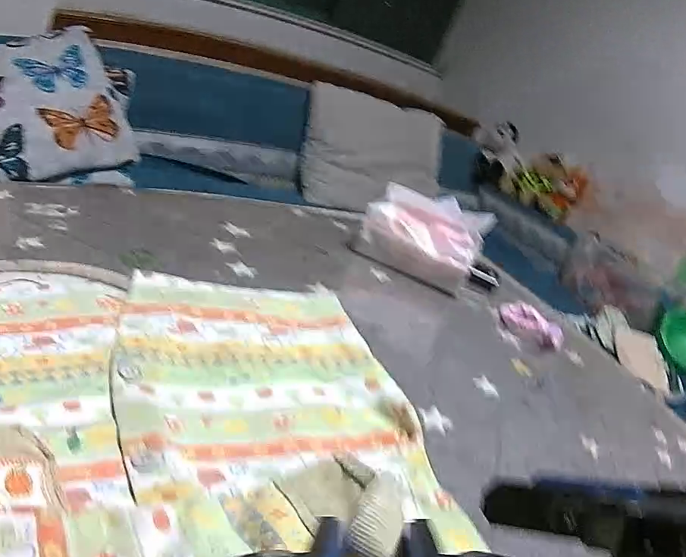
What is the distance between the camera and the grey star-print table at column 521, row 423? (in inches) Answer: roughly 15.4 inches
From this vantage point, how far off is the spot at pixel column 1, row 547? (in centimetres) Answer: roughly 16.8 centimetres
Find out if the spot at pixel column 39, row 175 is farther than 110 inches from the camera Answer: no
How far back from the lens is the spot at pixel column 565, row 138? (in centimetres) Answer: roughly 233.3 centimetres
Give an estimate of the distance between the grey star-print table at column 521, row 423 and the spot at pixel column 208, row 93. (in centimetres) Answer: roughly 169.9 centimetres
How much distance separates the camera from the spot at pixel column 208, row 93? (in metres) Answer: roughly 1.805 metres
